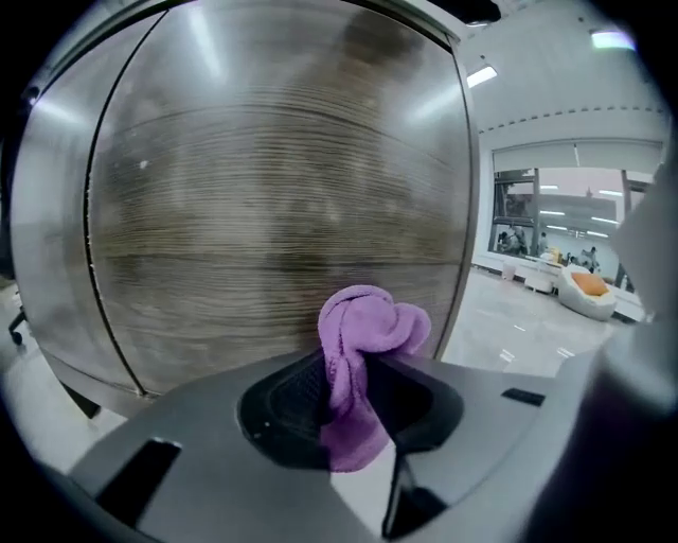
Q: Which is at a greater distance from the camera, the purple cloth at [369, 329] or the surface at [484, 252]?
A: That's the surface at [484, 252].
